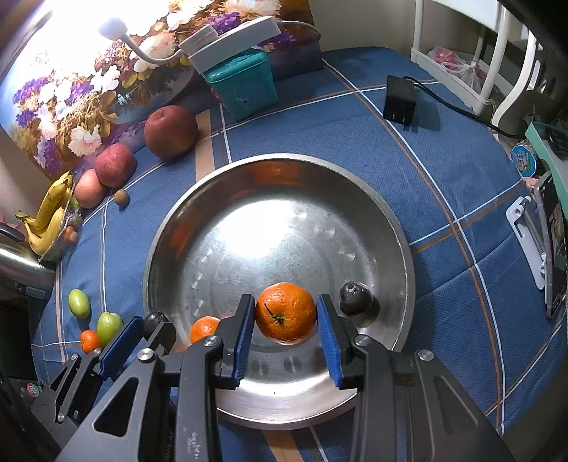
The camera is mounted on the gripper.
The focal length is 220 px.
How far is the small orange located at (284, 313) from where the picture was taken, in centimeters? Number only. 10.8
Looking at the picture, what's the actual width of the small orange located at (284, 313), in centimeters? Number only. 3.4
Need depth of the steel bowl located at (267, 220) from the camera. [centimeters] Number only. 20.4
